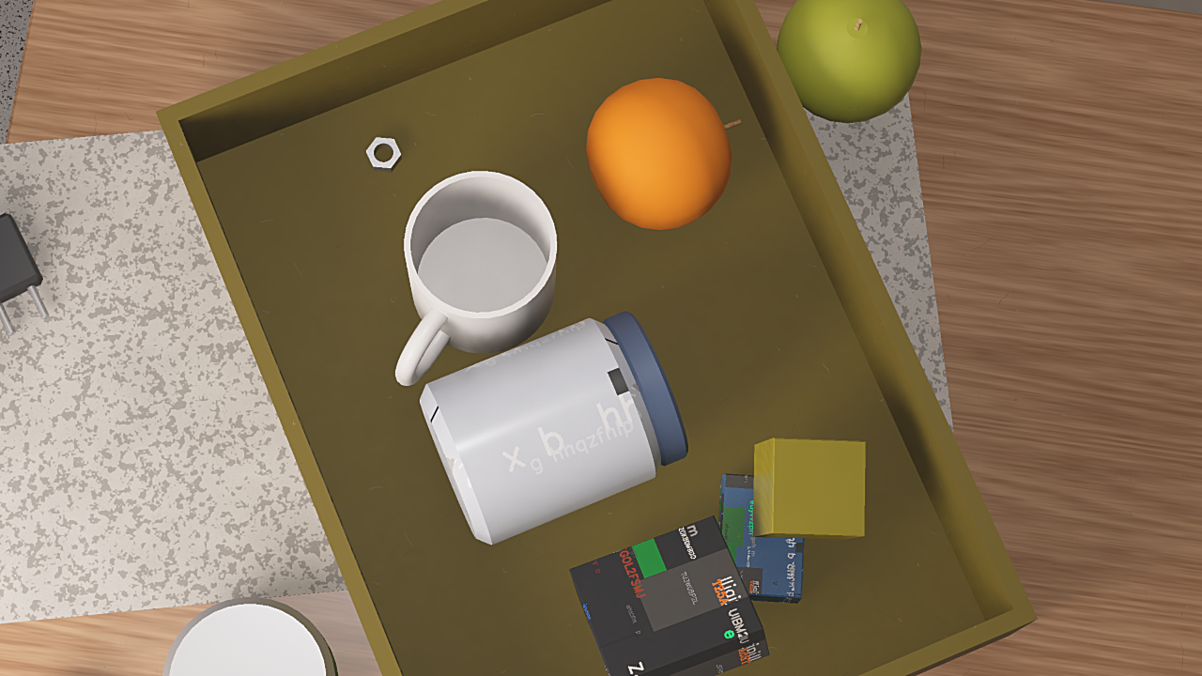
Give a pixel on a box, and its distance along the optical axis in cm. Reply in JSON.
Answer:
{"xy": [670, 606], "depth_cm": 122.1}

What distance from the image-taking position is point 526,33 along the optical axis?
1.350 m

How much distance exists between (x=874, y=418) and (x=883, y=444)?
14 millimetres

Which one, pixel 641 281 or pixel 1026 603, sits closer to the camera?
pixel 1026 603

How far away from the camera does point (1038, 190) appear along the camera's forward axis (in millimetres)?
1343

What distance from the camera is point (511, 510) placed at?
1224 millimetres

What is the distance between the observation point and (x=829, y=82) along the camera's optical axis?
1291 millimetres

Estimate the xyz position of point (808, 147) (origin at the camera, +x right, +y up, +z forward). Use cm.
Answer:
(10.4, 9.5, 126.5)

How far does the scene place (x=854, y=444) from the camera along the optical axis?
1236 millimetres

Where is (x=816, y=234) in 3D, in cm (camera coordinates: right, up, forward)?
(11.2, 5.4, 131.3)

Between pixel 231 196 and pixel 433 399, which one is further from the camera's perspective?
pixel 231 196

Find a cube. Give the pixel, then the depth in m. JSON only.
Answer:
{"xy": [809, 488], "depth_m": 1.230}

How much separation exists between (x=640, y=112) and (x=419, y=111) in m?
0.138

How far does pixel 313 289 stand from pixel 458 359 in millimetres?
84

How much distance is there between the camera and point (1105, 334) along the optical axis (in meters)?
1.326

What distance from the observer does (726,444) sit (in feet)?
4.277

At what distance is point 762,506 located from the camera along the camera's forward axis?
1251 millimetres

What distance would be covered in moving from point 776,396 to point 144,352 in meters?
0.328
